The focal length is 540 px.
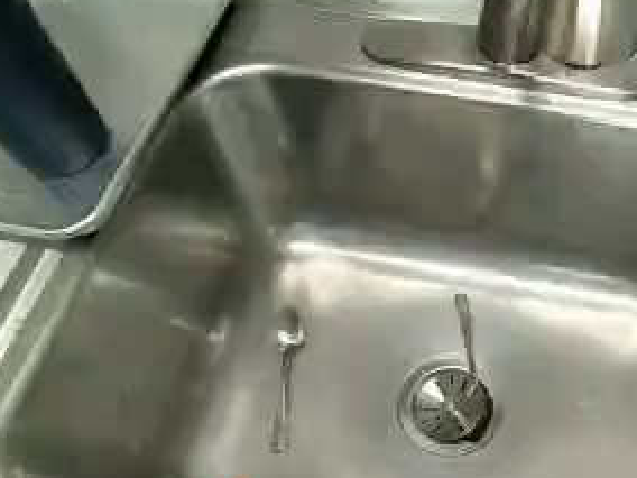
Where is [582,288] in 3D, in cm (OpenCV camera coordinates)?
(29.2, 4.8, 56.5)

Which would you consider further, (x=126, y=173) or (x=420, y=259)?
(x=420, y=259)

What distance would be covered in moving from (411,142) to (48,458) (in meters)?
0.393

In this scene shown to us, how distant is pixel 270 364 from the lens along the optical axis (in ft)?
1.958

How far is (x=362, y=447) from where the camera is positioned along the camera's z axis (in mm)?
533

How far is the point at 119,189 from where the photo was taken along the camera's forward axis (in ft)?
1.495

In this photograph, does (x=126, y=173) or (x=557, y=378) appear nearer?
(x=126, y=173)

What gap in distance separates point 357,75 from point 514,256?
0.245m

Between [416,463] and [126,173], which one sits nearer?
[126,173]

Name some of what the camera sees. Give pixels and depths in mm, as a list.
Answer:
- small spoon [285,373]: 593 mm
- metal tray [142,10]: 619 mm
- sink [620,306]: 550 mm
- drain [445,402]: 546 mm

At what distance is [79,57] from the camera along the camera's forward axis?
59.8cm

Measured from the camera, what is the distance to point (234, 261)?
0.629 m

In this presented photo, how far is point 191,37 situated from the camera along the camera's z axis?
0.579 m

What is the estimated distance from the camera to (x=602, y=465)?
0.462 meters

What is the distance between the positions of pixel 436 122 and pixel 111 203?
27.5 centimetres

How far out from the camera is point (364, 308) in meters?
0.619

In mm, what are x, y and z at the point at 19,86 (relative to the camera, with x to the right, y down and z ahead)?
(-189, -92, 443)
